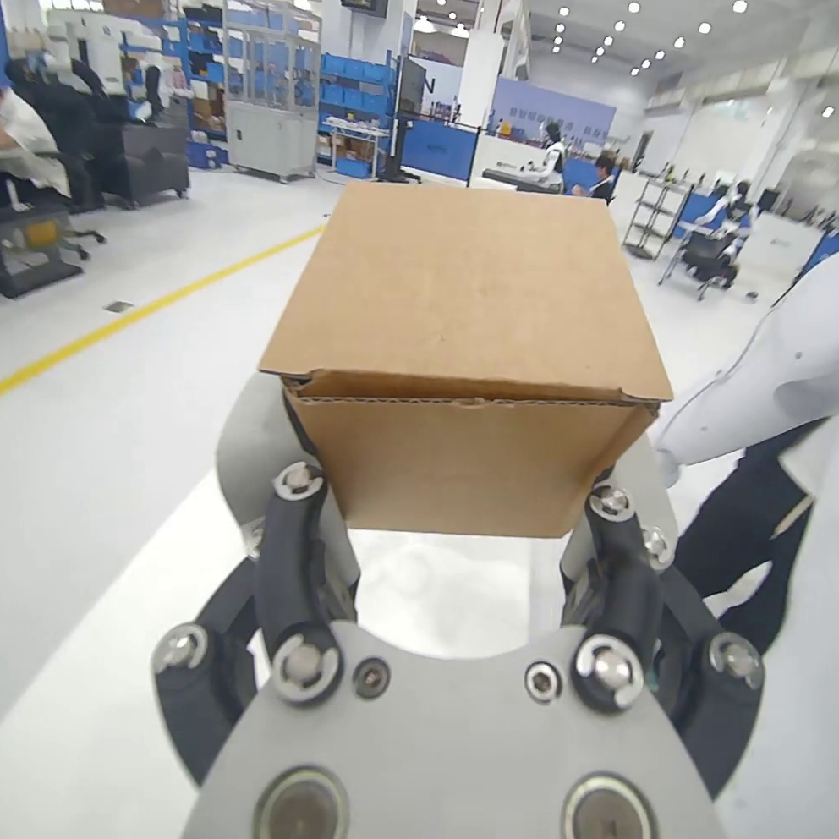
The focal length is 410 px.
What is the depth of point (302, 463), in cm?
9.1
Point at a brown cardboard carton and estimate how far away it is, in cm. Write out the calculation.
Location: (463, 350)
Endpoints: (266, 350), (664, 371)
Apparent size = sqrt((664 - 266)^2 + (371 - 350)^2) = 399 px
Physical size: about 8.1 cm
Depth = focal length * physical size / apparent size = 410 * 8.1 / 399 = 8.3 cm
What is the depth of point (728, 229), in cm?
516.5
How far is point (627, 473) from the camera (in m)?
0.102
